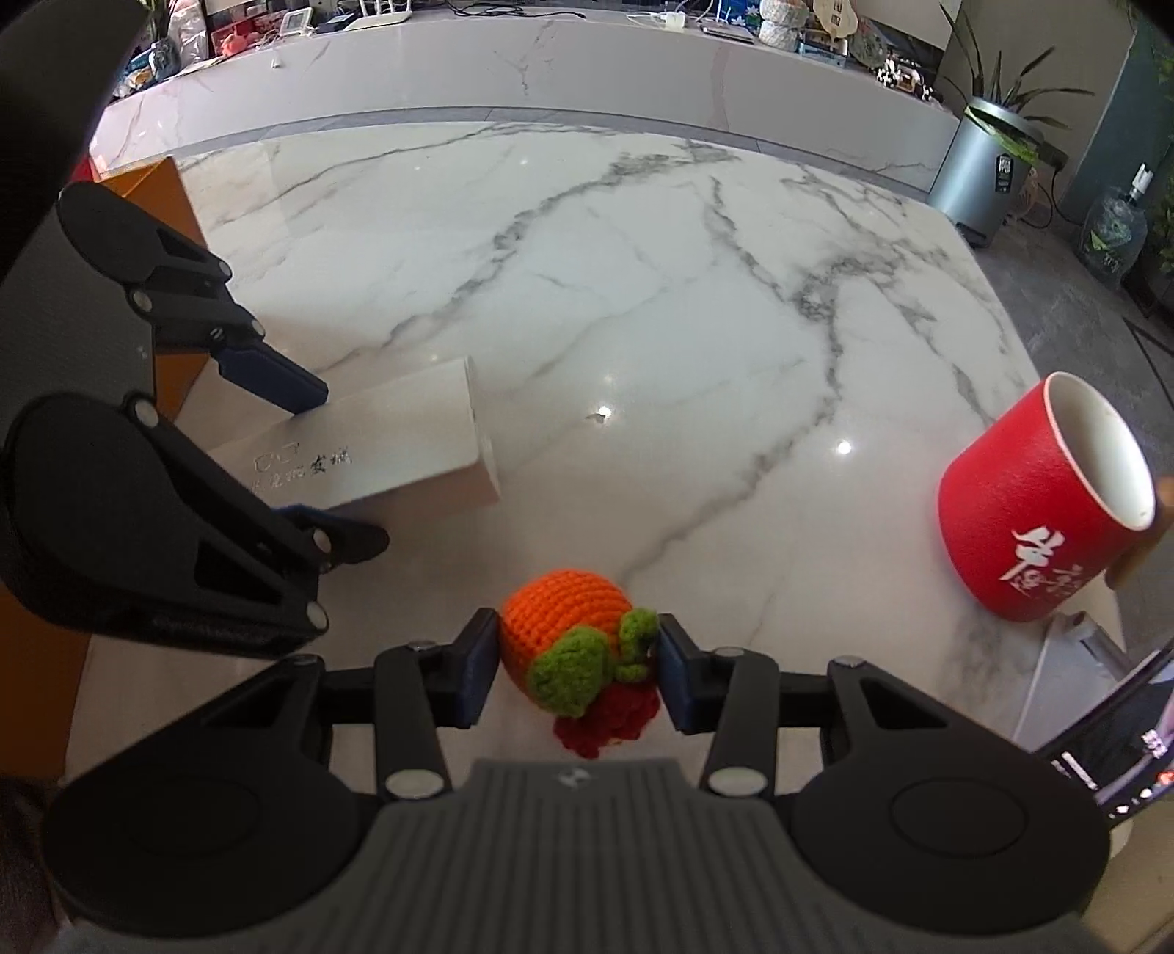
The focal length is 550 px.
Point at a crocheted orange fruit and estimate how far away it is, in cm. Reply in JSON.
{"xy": [572, 634], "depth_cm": 11.9}
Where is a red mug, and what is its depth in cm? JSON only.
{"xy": [1049, 494], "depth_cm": 15.3}
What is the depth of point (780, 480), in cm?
23.7
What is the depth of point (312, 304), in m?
0.28
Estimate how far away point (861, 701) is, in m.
0.07
